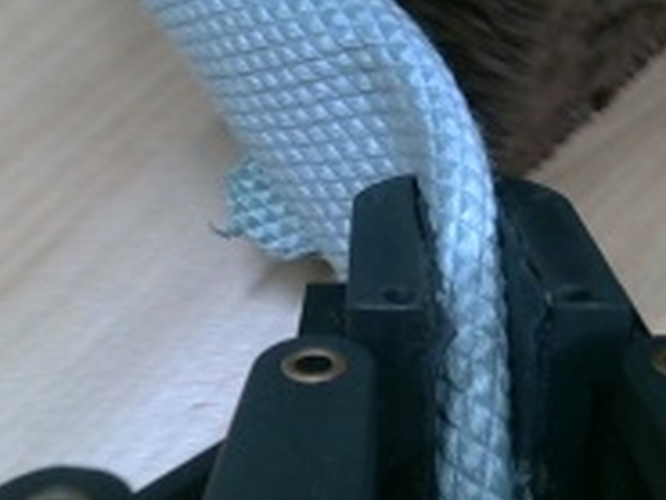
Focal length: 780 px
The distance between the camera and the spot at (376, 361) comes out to 8 centimeters.
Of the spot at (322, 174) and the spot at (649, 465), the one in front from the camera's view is the spot at (649, 465).
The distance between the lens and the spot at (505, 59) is 9 centimeters.
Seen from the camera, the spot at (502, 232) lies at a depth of 9 centimeters.
